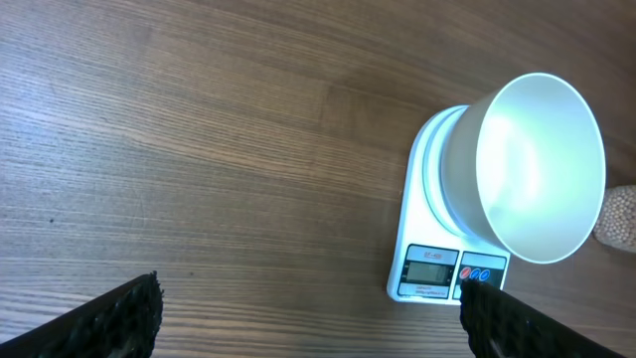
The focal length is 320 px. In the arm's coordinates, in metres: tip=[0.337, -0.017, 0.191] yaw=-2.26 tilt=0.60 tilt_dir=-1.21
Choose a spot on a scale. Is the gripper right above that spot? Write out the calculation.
Scale: at (442, 257)
Where the gripper would land: (242, 229)
Error right in the picture ≈ 0.205 m
Error up in the picture ≈ -0.032 m
Picture right, in the arm's axes = (cos(yaw), sin(yaw)) = (cos(-2.26), sin(-2.26)) = (-0.636, -0.772)
Picture up, in the arm's axes = (-sin(yaw), cos(yaw)) = (0.772, -0.636)
Move = error right × picture right + error up × picture up = 0.205 × (-0.636, -0.772) + (-0.032) × (0.772, -0.636) = (-0.155, -0.138) m
Goal = tip + move = (0.337, -0.017) + (-0.155, -0.138) = (0.182, -0.155) m
Length of the move = √((-0.155)² + (-0.138)²) = 0.208 m
Lined up (within 0.02 m)? 0.208 ≥ 0.02, so no
